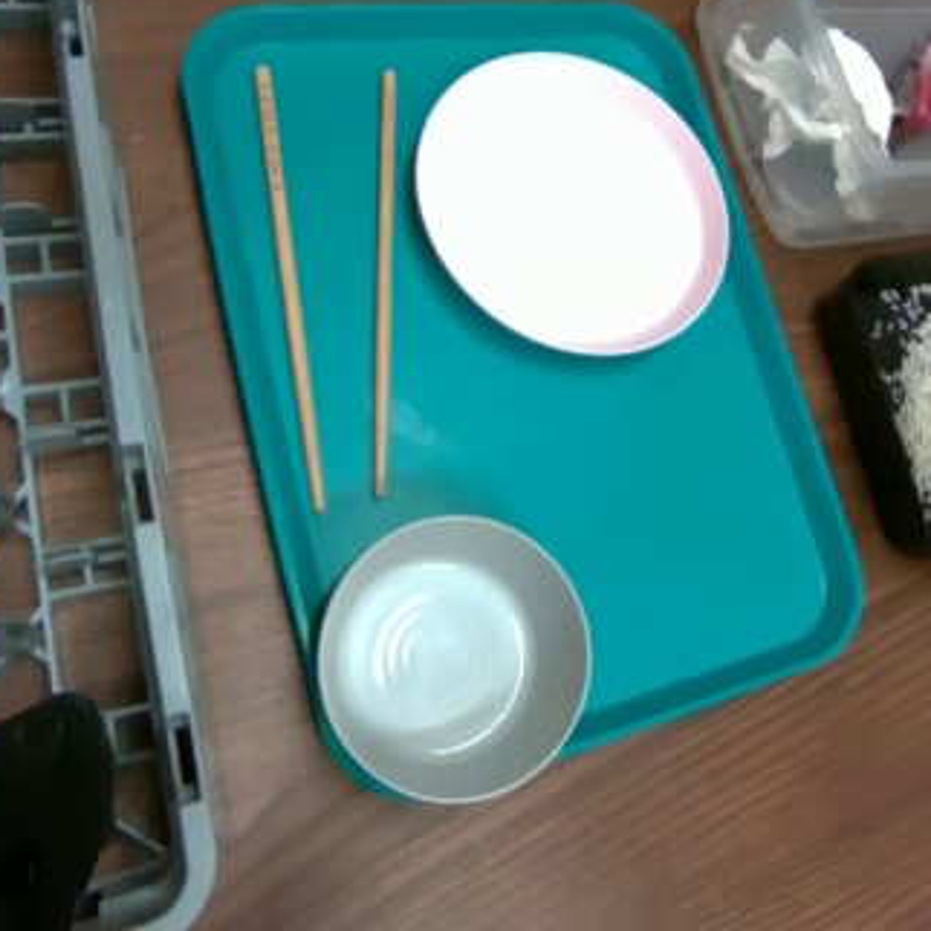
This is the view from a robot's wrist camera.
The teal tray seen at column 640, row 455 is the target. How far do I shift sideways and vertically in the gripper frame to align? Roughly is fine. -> Right: 4 cm / down: 17 cm.
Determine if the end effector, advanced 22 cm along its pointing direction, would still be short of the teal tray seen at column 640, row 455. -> Yes.
